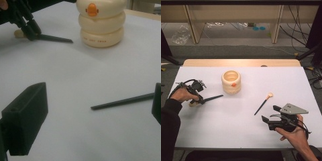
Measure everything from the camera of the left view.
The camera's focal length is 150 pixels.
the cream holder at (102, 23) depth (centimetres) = 28.1
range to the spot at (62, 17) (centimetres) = 48.9
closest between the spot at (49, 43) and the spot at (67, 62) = spot at (67, 62)
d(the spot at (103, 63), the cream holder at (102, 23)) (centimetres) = 7.8
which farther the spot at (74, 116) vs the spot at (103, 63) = spot at (103, 63)
